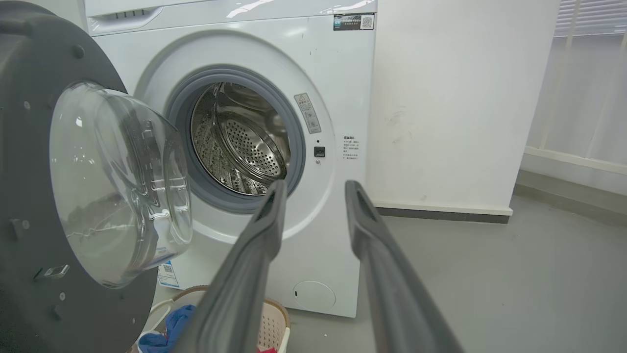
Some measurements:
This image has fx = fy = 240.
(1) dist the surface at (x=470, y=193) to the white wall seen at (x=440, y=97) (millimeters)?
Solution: Somewhere around 450 millimeters.
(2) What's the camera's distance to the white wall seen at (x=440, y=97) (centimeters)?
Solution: Its depth is about 95 centimeters.
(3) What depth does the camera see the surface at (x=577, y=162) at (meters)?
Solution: The camera is 1.24 meters from the surface at (x=577, y=162).
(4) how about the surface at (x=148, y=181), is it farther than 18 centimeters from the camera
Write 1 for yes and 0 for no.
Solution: 1
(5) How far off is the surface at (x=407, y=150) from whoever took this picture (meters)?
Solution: Its depth is about 1.05 meters.
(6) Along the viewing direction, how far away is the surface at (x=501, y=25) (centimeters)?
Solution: Approximately 82 centimeters.
